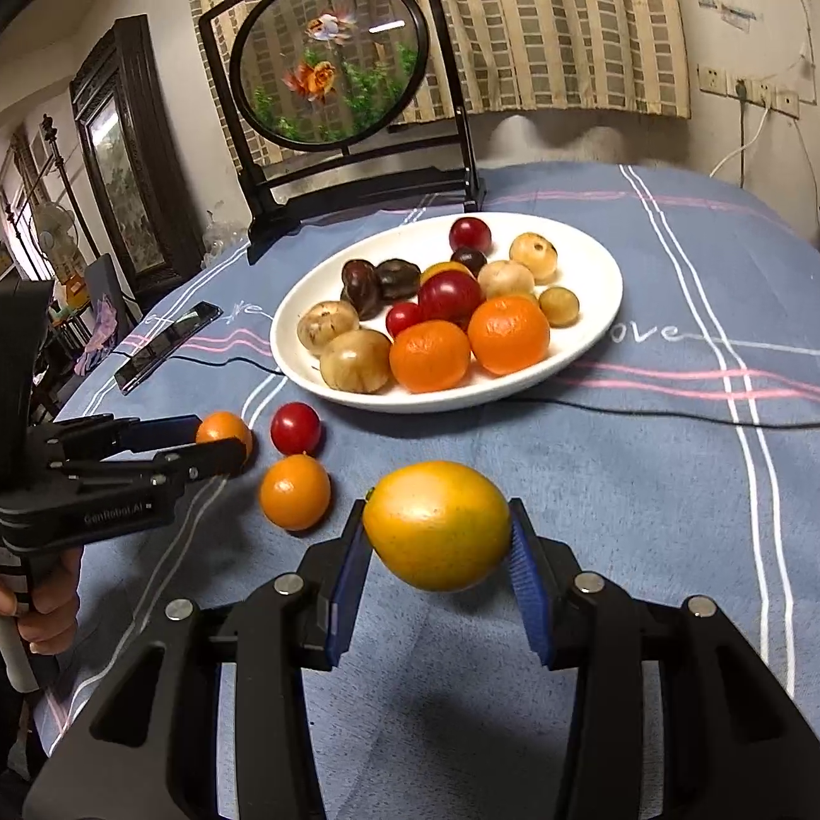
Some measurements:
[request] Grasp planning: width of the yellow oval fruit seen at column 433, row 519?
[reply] 3.7 cm
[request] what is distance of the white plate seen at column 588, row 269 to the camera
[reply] 25.8 cm
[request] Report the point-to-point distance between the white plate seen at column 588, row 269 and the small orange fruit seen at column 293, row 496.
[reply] 24.5 cm
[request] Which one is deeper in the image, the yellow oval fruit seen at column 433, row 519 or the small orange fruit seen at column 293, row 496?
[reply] The small orange fruit
